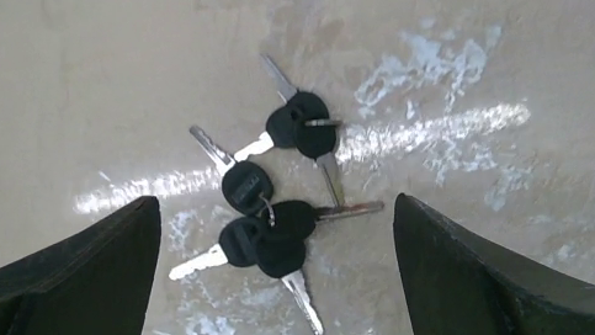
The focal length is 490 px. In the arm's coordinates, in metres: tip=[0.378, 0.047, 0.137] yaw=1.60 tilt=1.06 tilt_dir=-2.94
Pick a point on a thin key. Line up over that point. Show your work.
Thin key: pixel (296, 281)
Spot straight below the gripper: (338, 212)
Gap right in the image ≈ -0.024 m
Gap up in the image ≈ -0.036 m
Image right, in the arm's axes = (cos(yaw), sin(yaw)) = (cos(1.60), sin(1.60)) = (-0.029, 1.000)
Image up, in the arm's axes = (-sin(yaw), cos(yaw)) = (-1.000, -0.029)
Move = gap right × image right + gap up × image up = -0.024 × (-0.029, 1.000) + (-0.036) × (-1.000, -0.029) = (0.037, -0.023) m
New position = tip + move = (0.378, 0.047) + (0.037, -0.023) = (0.415, 0.024) m
Distance to move = √(0.037² + (-0.023)²) = 0.044 m
Lined up before moving (within 0.02 m)? 0.044 ≥ 0.02, so no
